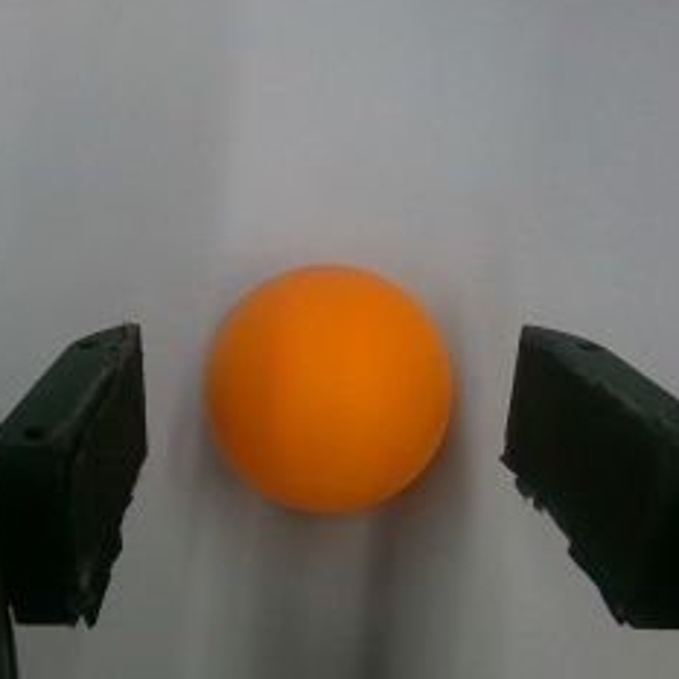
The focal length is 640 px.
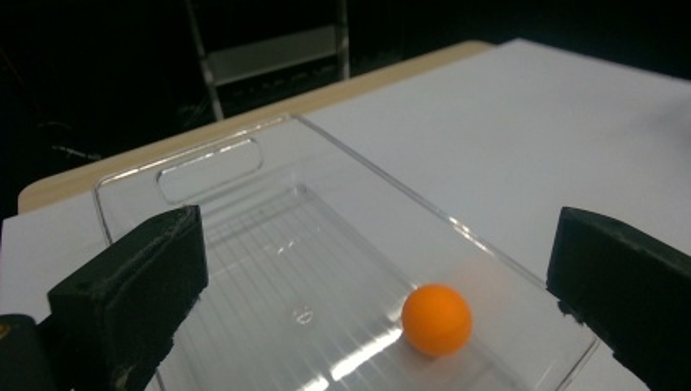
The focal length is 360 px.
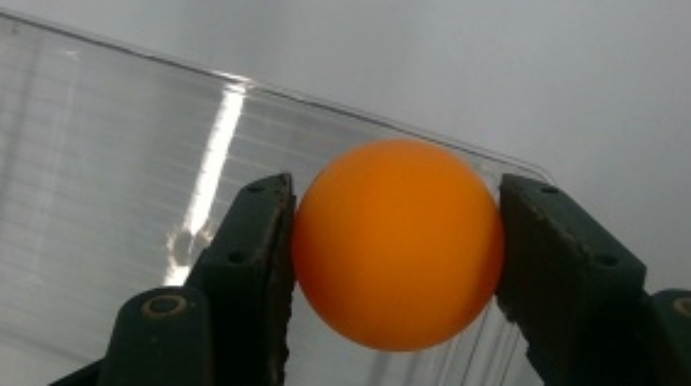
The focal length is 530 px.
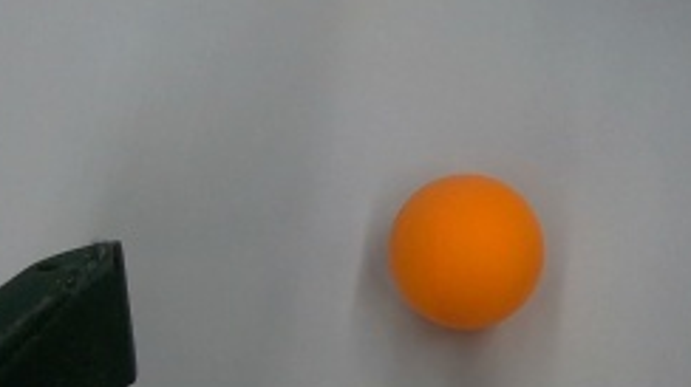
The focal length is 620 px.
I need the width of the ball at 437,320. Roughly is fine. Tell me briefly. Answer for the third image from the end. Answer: About 40 mm, judging by the image.
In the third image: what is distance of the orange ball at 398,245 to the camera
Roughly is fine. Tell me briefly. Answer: The camera is 78 mm from the orange ball at 398,245.
